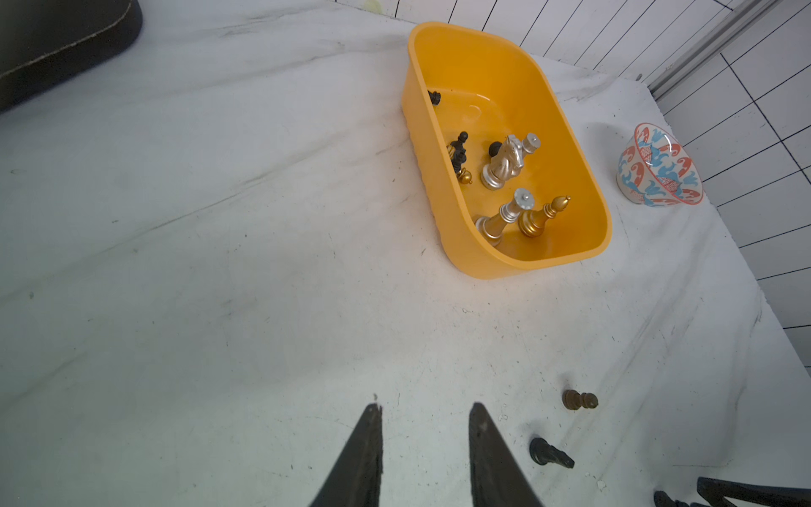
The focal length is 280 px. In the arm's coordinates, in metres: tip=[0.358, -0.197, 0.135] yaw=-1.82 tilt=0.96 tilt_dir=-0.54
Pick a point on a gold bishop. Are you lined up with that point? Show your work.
Gold bishop: pixel (542, 215)
Going straight down, the gripper lands at: (354, 405)
Error right in the image ≈ 0.165 m
Error up in the image ≈ 0.159 m
Image right, in the arm's axes = (cos(yaw), sin(yaw)) = (cos(-1.82), sin(-1.82)) = (-0.247, -0.969)
Image up, in the arm's axes = (-sin(yaw), cos(yaw)) = (0.969, -0.247)
Move = error right * image right + error up * image up = 0.165 * (-0.247, -0.969) + 0.159 * (0.969, -0.247) = (0.113, -0.199) m
Target = tip + move = (0.358, -0.197) + (0.113, -0.199) = (0.471, -0.396) m
Distance to move = sqrt(0.113^2 + (-0.199)^2) = 0.229 m
Lined up (within 0.02 m)? 0.229 >= 0.02, so no
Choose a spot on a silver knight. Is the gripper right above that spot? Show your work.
Silver knight: pixel (505, 164)
Going straight down, the gripper lands at: (354, 405)
Error right in the image ≈ 0.123 m
Error up in the image ≈ 0.202 m
Image right, in the arm's axes = (cos(yaw), sin(yaw)) = (cos(-1.82), sin(-1.82)) = (-0.247, -0.969)
Image up, in the arm's axes = (-sin(yaw), cos(yaw)) = (0.969, -0.247)
Move = error right * image right + error up * image up = 0.123 * (-0.247, -0.969) + 0.202 * (0.969, -0.247) = (0.165, -0.169) m
Target = tip + move = (0.358, -0.197) + (0.165, -0.169) = (0.523, -0.366) m
Distance to move = sqrt(0.165^2 + (-0.169)^2) = 0.236 m
Lined up (within 0.02 m)? 0.236 >= 0.02, so no
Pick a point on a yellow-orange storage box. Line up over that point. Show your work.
Yellow-orange storage box: pixel (505, 74)
Going straight down, the gripper lands at: (354, 405)
Error right in the image ≈ 0.137 m
Error up in the image ≈ 0.327 m
Image right, in the arm's axes = (cos(yaw), sin(yaw)) = (cos(-1.82), sin(-1.82)) = (-0.247, -0.969)
Image up, in the arm's axes = (-sin(yaw), cos(yaw)) = (0.969, -0.247)
Move = error right * image right + error up * image up = 0.137 * (-0.247, -0.969) + 0.327 * (0.969, -0.247) = (0.283, -0.214) m
Target = tip + move = (0.358, -0.197) + (0.283, -0.214) = (0.641, -0.411) m
Distance to move = sqrt(0.283^2 + (-0.214)^2) = 0.355 m
Lined up already (within 0.02 m)? 0.355 >= 0.02, so no
